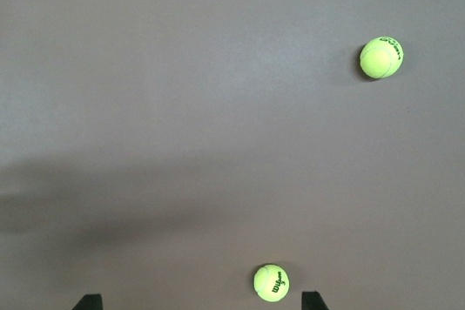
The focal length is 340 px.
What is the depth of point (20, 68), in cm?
60.8
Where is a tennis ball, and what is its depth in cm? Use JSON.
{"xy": [382, 53], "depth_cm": 54.6}
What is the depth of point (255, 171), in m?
0.646
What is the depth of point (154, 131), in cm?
63.1
